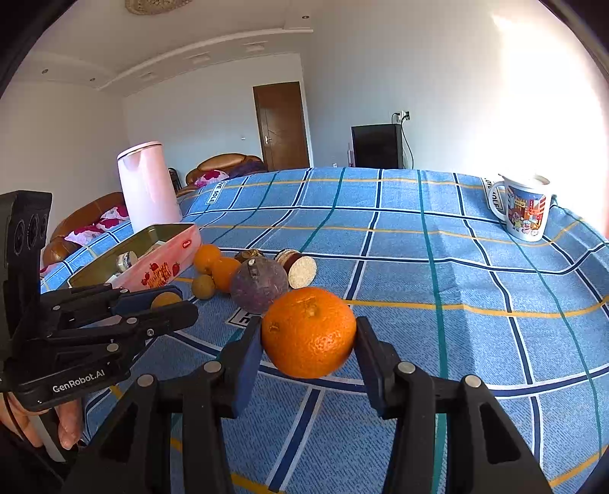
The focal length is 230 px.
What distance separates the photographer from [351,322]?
104 millimetres

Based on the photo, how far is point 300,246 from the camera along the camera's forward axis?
30.5 cm

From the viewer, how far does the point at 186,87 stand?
2.973 meters

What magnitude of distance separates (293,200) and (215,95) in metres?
4.347

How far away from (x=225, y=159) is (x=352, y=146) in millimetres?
2340

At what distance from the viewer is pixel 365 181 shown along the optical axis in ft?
1.396

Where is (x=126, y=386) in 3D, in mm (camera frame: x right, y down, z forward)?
(-145, 100, 124)

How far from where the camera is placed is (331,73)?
7.512ft

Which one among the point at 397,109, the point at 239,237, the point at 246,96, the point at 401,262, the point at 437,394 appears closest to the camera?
the point at 437,394

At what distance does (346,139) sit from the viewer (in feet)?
8.393

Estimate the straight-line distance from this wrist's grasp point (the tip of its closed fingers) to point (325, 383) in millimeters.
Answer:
42

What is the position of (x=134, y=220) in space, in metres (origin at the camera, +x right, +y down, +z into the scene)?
(-0.409, -0.097, 0.439)

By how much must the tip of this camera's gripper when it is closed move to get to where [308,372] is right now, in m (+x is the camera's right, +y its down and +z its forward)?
(0.000, 0.012, -0.034)

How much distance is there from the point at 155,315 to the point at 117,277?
0.139m

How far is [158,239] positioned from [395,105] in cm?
187.4

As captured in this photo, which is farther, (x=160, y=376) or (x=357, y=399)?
(x=160, y=376)

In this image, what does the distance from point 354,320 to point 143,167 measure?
531 mm

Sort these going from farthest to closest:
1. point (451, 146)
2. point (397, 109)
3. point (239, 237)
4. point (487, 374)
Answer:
point (397, 109)
point (451, 146)
point (239, 237)
point (487, 374)

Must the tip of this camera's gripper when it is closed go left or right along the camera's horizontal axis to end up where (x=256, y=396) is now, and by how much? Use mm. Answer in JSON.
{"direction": "left", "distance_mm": 33}

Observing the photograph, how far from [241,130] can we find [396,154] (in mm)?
3357

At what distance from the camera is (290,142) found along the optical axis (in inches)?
161.04

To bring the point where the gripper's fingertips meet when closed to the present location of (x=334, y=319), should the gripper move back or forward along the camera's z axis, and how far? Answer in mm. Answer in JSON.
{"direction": "back", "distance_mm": 29}

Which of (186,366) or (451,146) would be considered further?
(451,146)

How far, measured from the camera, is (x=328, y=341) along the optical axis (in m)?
0.095

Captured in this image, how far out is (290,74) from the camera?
3386 millimetres

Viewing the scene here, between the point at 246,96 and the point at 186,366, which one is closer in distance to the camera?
the point at 186,366

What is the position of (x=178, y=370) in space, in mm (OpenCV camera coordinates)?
(-100, 84, 147)
